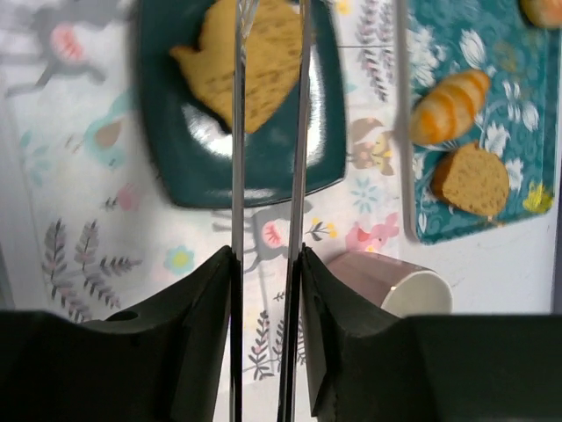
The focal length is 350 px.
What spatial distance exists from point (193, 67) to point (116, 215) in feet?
0.440

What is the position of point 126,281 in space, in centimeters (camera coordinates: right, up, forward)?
(-13.2, -5.6, 29.1)

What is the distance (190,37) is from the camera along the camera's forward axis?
27.1cm

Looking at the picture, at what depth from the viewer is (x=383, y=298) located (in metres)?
0.267

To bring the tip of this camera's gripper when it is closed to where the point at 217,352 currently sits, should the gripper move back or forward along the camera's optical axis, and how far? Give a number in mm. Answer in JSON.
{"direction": "back", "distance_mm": 43}

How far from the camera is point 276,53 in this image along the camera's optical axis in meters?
0.283

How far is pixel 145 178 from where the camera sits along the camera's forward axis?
287mm

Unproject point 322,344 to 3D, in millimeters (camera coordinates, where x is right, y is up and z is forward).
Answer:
(8, -24, 64)

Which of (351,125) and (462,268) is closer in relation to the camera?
(351,125)

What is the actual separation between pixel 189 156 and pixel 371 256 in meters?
0.192

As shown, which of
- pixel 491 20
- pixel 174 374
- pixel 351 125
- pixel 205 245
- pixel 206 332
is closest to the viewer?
pixel 174 374

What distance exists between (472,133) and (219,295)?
1.421 ft

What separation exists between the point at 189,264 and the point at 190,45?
0.603 ft

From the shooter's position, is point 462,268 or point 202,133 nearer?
point 202,133

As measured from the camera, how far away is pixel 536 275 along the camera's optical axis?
532 mm

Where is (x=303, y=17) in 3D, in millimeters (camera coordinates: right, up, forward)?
(19, 171, 294)

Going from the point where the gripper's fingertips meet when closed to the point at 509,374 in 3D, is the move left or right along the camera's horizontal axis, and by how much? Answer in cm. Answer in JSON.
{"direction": "right", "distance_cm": 2.7}

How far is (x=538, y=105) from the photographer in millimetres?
473

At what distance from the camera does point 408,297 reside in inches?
11.18

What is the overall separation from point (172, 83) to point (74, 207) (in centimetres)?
12.4

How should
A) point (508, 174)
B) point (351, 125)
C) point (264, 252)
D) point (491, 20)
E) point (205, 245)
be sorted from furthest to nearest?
1. point (508, 174)
2. point (491, 20)
3. point (351, 125)
4. point (264, 252)
5. point (205, 245)

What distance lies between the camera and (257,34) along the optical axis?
27.4 cm

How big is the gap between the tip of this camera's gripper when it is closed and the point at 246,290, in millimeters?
198

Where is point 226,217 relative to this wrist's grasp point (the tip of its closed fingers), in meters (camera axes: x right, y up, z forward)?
(-0.045, 0.015, 0.169)

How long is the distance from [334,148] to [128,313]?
27.9 cm

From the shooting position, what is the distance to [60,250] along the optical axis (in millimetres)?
269

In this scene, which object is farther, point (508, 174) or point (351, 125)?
point (508, 174)
